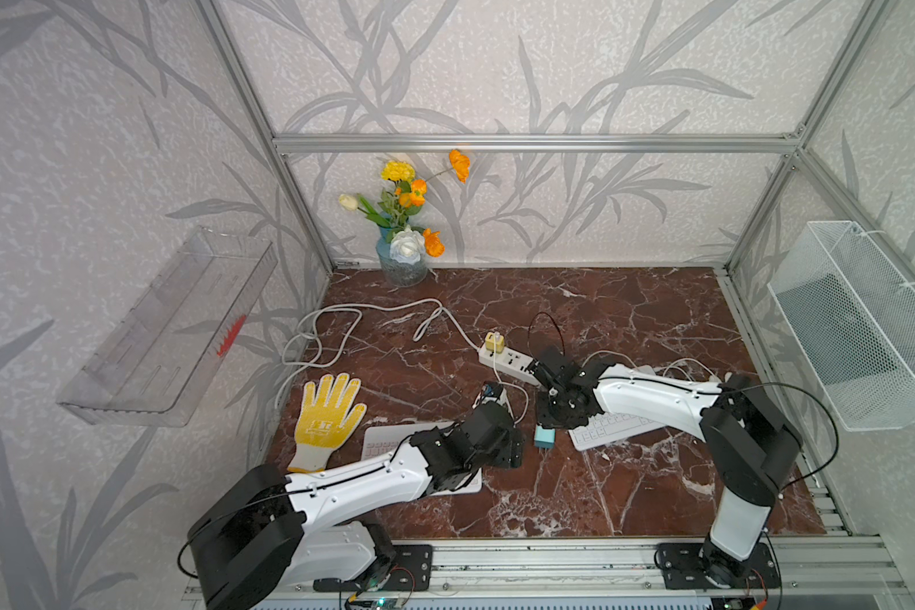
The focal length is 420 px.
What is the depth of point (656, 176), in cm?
105.8
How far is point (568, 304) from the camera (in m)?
1.147
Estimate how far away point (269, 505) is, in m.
0.471
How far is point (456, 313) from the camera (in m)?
1.129
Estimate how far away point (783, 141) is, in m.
0.956
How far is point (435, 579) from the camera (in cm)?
74.2
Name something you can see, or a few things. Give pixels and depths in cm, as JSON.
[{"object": "grey power strip cable", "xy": [350, 307], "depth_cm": 113.7}, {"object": "glass vase with flowers", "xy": [403, 249], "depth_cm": 90.1}]
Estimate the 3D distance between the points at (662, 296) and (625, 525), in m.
0.609
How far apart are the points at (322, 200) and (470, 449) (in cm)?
79.8
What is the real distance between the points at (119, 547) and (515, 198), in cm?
98.6
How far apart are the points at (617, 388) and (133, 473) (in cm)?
74.3
